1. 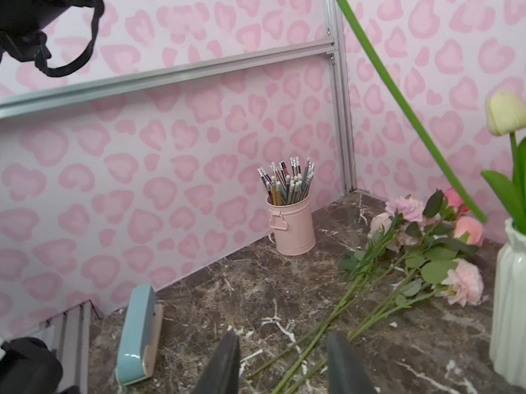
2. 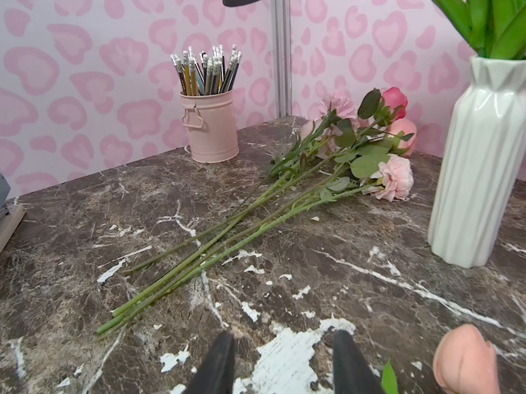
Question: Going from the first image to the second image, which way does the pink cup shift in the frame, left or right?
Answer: left

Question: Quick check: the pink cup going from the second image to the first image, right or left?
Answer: right

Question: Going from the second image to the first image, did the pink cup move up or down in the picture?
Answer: down

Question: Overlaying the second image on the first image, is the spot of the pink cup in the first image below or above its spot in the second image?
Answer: below

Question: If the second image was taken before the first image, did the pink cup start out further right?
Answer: no

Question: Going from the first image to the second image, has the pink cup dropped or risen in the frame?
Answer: risen

